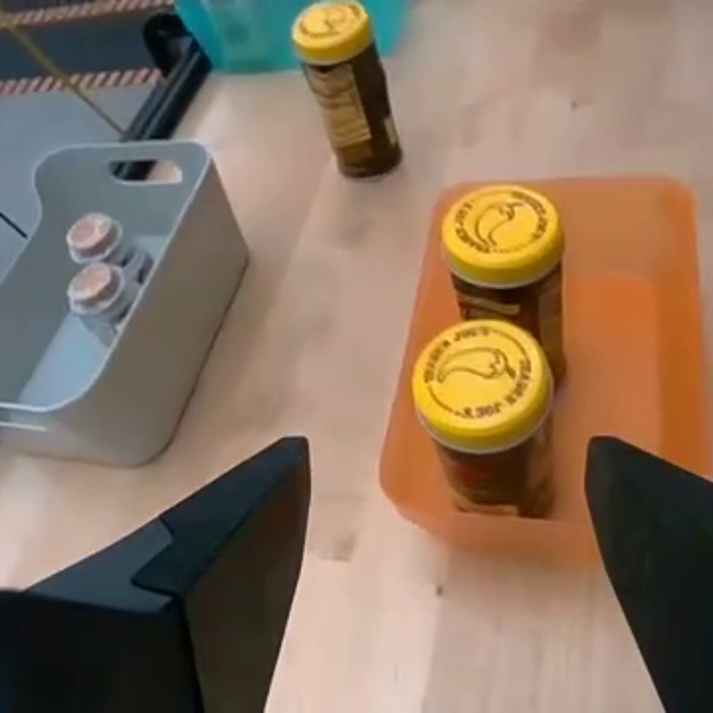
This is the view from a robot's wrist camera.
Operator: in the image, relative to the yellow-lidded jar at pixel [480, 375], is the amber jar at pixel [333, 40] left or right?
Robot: left
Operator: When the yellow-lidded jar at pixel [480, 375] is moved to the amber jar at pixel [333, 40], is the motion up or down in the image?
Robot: up
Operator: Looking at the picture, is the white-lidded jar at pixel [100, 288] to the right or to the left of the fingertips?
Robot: left
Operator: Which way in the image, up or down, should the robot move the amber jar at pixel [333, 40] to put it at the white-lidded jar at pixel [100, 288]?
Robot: down
